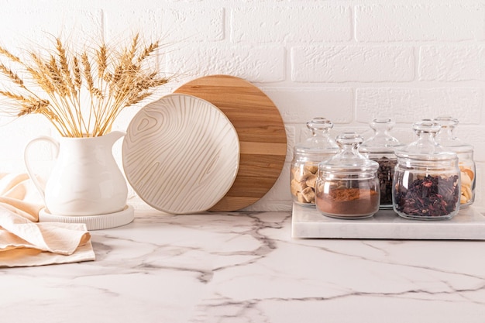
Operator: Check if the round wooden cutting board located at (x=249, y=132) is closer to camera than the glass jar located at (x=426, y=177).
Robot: no
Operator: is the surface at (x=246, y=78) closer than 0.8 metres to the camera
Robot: no
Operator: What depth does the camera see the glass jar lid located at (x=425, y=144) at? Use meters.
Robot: 1.47
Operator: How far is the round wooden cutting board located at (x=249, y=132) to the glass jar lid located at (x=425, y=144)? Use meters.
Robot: 0.33
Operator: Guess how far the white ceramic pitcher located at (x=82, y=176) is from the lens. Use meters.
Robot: 1.51
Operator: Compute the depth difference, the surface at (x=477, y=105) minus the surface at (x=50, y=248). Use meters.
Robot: 0.27
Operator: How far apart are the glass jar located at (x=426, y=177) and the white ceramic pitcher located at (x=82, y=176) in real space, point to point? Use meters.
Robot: 0.56
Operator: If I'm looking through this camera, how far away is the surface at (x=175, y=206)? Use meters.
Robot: 1.64
